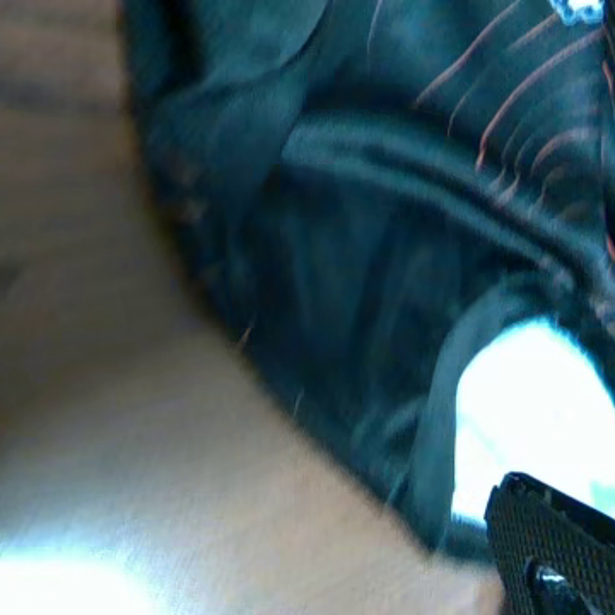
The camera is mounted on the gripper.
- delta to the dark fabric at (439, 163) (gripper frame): 2.5 inches to the right / 1.5 inches up / 3.8 inches forward
